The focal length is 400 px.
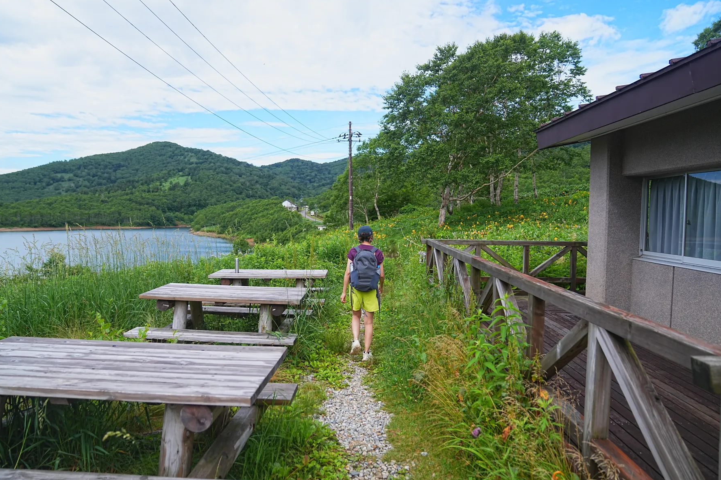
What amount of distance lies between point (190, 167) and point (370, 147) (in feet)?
42.9

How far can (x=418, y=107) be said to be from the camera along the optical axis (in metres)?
21.3

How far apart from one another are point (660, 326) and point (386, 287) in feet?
25.2

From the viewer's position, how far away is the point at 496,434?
242 centimetres

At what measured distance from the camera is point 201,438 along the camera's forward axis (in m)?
2.78

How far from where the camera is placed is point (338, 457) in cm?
285

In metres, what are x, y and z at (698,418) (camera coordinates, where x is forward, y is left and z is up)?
(2.60, -2.21, -1.17)

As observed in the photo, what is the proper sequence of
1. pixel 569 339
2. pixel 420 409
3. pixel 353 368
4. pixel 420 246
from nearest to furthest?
pixel 569 339 → pixel 420 409 → pixel 353 368 → pixel 420 246

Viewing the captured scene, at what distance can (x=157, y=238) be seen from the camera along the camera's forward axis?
289 inches

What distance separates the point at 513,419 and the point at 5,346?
3.39m

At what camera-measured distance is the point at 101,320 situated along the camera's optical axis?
4286mm

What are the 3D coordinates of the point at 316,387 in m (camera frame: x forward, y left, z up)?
(4.00, 0.44, -1.48)

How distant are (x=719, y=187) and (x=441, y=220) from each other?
1742 cm

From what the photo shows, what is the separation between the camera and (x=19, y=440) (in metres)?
2.58

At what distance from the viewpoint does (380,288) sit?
527 cm

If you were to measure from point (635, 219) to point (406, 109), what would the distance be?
1807cm

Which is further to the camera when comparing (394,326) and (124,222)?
(124,222)

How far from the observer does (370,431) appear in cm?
327

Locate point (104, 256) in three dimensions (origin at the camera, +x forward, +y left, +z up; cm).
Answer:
(646, 414, -27)

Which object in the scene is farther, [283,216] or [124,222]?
[283,216]

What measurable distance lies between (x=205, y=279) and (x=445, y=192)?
51.8 feet

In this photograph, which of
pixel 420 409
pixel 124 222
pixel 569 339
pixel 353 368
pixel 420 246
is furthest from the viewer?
pixel 420 246

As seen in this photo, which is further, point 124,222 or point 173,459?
point 124,222
